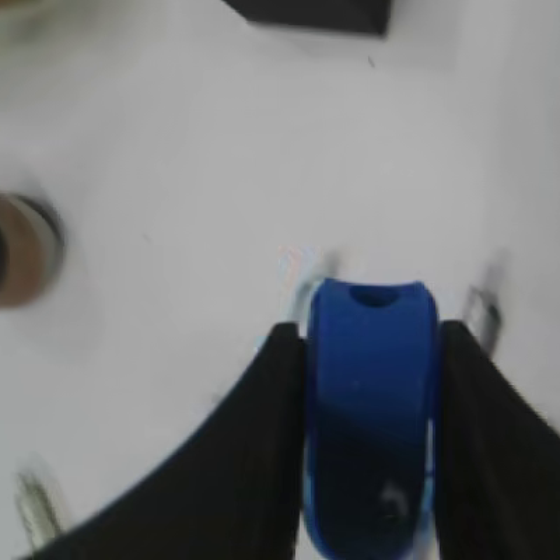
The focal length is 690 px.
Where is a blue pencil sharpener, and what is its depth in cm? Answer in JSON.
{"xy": [368, 413], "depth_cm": 9.9}
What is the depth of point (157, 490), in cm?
7.1
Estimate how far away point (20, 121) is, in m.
0.380
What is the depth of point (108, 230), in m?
0.355
